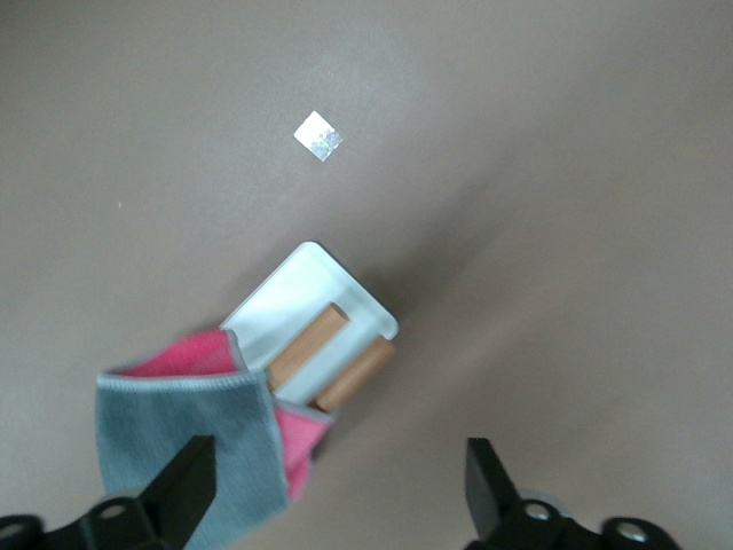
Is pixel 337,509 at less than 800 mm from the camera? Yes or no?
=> yes
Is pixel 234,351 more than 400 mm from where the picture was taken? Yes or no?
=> no
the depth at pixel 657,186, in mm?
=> 358 mm
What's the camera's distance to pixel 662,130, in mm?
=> 349 mm
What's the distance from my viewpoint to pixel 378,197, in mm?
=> 348 mm
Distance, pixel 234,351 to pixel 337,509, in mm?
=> 218 mm
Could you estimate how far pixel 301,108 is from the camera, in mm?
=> 332 mm
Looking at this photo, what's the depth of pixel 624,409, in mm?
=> 397 mm
